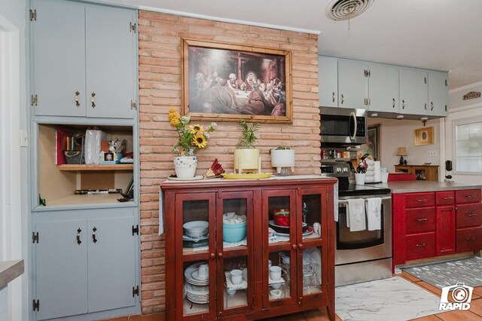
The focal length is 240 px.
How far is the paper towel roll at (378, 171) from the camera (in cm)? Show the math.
Edges: (377, 160), (378, 182)
True span ~ 30.3 cm
Span in pixels = sqrt((378 - 377)**2 + (182 - 160)**2) = 22 px
Depth = focal length * true span / span in pixels = 240 * 30.3 / 22 = 330.5 cm
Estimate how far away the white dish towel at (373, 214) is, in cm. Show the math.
Edges: (374, 197), (373, 230)
True span ~ 34.4 cm
Span in pixels = sqrt((374 - 373)**2 + (230 - 197)**2) = 33 px
Depth = focal length * true span / span in pixels = 240 * 34.4 / 33 = 250.2 cm
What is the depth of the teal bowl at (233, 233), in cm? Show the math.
Edges: (222, 232), (246, 232)
True span ~ 17.7 cm
Span in pixels = 246 - 222 = 24 px
Depth = focal length * true span / span in pixels = 240 * 17.7 / 24 = 177.0 cm
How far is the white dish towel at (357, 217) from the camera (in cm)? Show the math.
Edges: (355, 198), (357, 231)
True span ~ 33.5 cm
Span in pixels = sqrt((357 - 355)**2 + (231 - 198)**2) = 33 px
Depth = focal length * true span / span in pixels = 240 * 33.5 / 33 = 243.6 cm
